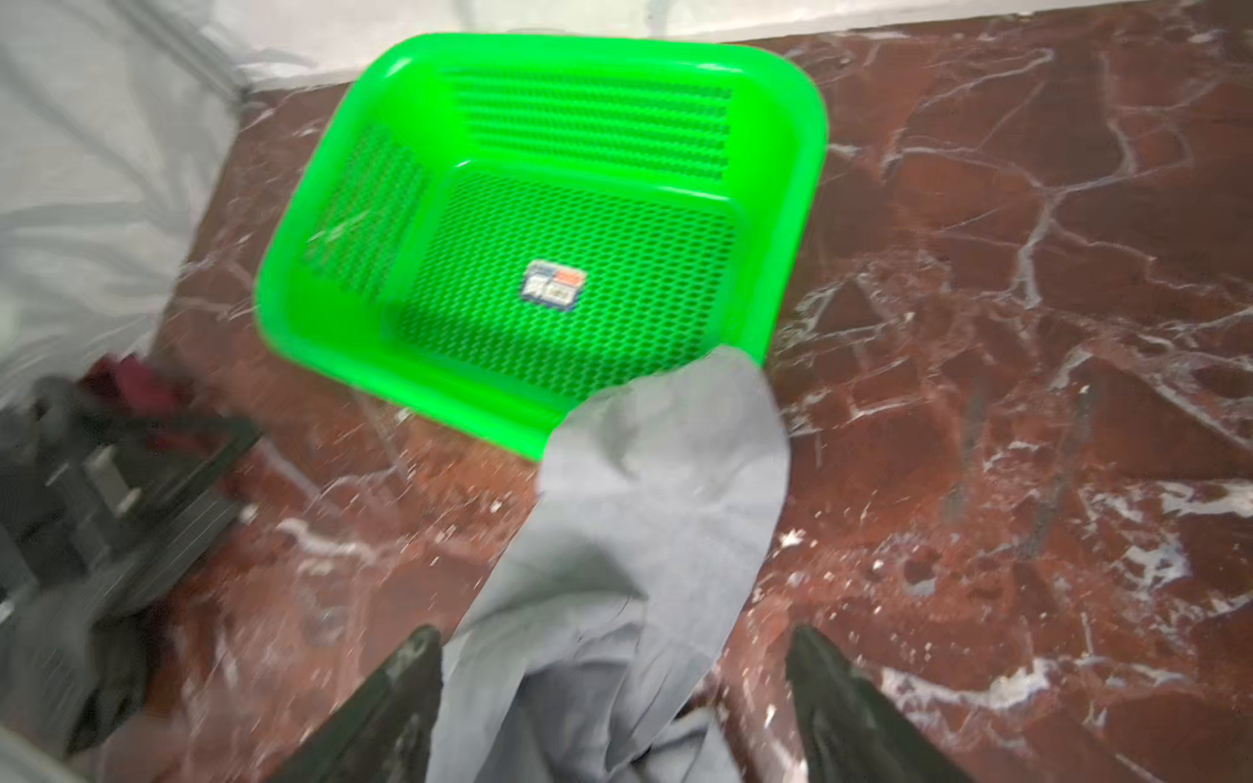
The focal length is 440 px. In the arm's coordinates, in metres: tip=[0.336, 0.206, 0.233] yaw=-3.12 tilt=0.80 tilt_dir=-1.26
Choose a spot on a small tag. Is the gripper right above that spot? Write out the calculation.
Small tag: pixel (550, 284)
Going straight down, the gripper lands at: (697, 570)
Offset right in the image ≈ -0.113 m
Offset up in the image ≈ 0.217 m
Image right, in the arm's axes = (cos(yaw), sin(yaw)) = (cos(-3.12), sin(-3.12)) = (-1.000, -0.022)
Image up, in the arm's axes = (-sin(yaw), cos(yaw)) = (0.022, -1.000)
Move = offset right × image right + offset up × image up = -0.113 × (-1.000, -0.022) + 0.217 × (0.022, -1.000) = (0.118, -0.215) m
Target = tip + move = (0.336, 0.206) + (0.118, -0.215) = (0.454, -0.009) m
Distance to move = √(0.118² + (-0.215)²) = 0.245 m
Lined up (within 0.02 m)? 0.245 ≥ 0.02, so no
